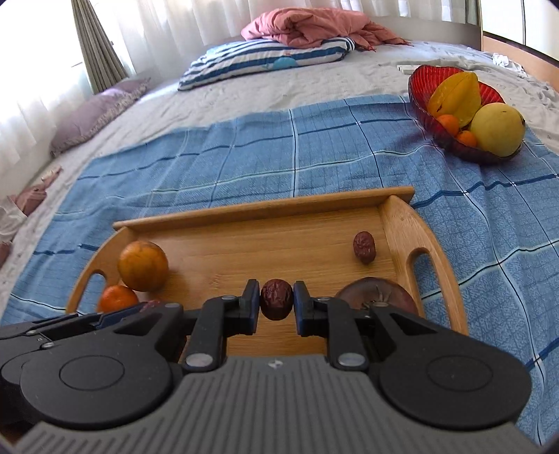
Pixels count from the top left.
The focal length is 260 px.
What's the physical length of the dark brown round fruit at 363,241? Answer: 1 inch
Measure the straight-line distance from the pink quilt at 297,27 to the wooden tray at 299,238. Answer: 35 inches
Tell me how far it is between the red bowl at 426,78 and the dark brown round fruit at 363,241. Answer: 13 inches
